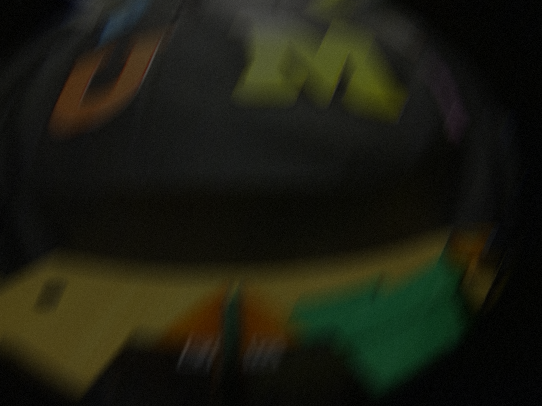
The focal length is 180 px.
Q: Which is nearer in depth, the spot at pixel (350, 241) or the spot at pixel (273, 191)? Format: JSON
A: {"value": "spot at pixel (273, 191)"}
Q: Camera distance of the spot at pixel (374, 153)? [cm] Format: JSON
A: {"value_cm": 26.6}
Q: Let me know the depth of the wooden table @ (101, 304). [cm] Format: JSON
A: {"value_cm": 12.5}
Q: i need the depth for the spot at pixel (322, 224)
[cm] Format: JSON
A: {"value_cm": 27.0}
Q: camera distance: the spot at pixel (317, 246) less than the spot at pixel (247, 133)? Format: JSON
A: {"value": false}
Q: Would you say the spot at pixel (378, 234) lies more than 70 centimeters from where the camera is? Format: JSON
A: {"value": false}
